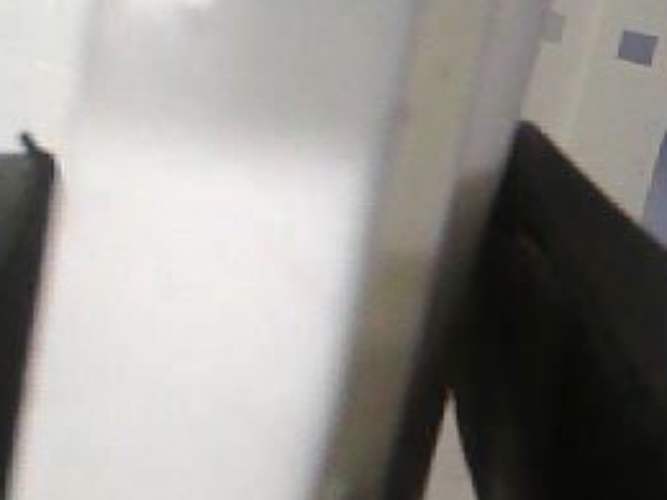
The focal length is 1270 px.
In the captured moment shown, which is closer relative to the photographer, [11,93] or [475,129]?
[475,129]

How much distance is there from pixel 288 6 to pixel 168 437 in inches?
1.17

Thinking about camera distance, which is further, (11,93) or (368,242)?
(11,93)

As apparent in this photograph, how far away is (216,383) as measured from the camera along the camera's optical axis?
0.09m

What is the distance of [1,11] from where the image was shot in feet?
0.97

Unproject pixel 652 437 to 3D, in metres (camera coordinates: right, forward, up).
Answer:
(0.018, 0.071, -0.011)

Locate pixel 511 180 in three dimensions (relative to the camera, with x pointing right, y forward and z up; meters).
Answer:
(0.016, 0.115, 0.006)

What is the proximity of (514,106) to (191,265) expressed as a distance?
39 millimetres

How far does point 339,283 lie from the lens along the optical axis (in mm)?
83

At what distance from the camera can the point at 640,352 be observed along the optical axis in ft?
0.27

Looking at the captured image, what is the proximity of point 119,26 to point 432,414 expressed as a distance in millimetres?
45

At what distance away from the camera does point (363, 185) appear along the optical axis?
0.266ft

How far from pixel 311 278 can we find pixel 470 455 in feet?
0.15

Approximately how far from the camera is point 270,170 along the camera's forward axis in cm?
8.2

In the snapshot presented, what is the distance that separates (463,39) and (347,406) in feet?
0.09

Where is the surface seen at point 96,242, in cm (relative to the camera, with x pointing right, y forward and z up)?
(-1.6, 8.7, 0.1)

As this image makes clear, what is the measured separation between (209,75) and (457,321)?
42 millimetres

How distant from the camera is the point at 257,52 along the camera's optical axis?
0.08 metres

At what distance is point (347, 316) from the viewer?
0.275 ft

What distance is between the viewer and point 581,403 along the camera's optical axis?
0.285ft
